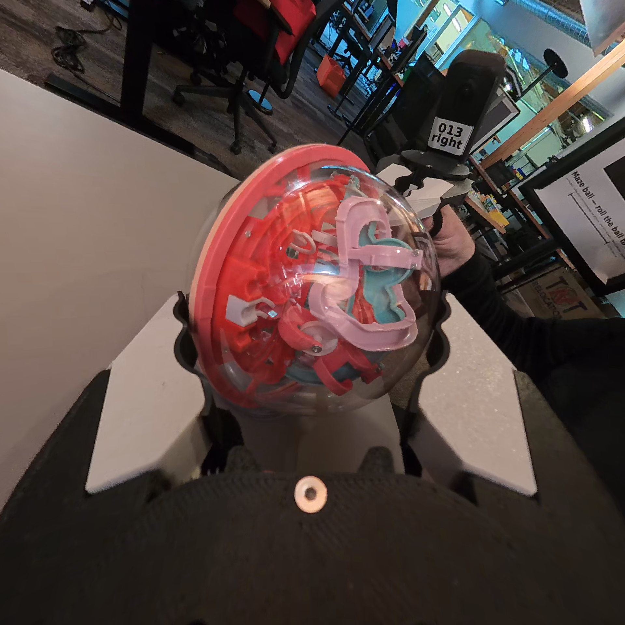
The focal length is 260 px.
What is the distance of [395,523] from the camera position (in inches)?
1.79

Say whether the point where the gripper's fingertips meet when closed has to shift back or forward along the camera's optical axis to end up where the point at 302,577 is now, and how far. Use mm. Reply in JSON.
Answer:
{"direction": "back", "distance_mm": 112}

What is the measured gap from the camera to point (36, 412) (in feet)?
0.475

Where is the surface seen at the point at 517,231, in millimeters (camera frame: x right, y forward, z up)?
(2932, 3746, 1155)

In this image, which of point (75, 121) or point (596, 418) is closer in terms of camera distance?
point (75, 121)

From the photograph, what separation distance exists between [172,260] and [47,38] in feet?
6.148

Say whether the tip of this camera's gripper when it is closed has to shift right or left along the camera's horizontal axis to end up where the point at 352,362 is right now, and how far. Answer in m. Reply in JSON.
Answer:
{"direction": "right", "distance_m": 0.018}

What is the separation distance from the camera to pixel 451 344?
9.1 cm

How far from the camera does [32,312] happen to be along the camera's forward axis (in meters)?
0.164

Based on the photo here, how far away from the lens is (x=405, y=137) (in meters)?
2.018

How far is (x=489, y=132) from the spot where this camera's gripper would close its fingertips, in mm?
1886

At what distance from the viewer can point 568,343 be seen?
14.58 inches

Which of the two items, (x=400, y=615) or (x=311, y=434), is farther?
(x=311, y=434)

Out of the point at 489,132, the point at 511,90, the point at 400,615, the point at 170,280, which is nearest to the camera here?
the point at 400,615

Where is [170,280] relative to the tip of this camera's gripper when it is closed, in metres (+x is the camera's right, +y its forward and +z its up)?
(-0.123, 0.076, 0.012)

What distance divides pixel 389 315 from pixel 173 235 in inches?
8.90

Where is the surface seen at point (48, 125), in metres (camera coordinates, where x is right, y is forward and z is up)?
(-0.230, 0.228, 0.163)

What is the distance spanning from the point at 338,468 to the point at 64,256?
0.276 meters

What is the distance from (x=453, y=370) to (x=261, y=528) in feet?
0.218

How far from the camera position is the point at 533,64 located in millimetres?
4604

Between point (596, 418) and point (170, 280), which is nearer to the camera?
point (170, 280)

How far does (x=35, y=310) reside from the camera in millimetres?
165

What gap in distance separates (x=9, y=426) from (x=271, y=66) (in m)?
1.800

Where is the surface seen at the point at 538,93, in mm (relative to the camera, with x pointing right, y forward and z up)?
(3992, 4631, 3860)

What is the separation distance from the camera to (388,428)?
0.295 m

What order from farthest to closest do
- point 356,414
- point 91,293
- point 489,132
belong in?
point 489,132 → point 356,414 → point 91,293

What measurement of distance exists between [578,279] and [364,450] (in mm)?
6089
